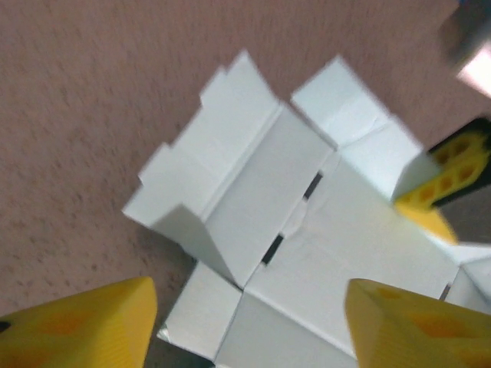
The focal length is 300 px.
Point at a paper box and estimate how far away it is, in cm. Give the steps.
Pixel: (270, 193)
Endpoints: (169, 314), (401, 123)
Span in the image = sqrt((401 - 169)^2 + (314 - 123)^2) = 301 px
True span: about 15.3 cm
Depth = focal length * true span / span in the image = 300 * 15.3 / 301 = 15.2 cm
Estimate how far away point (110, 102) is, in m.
0.211
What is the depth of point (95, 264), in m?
0.175
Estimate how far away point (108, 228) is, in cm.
18.3
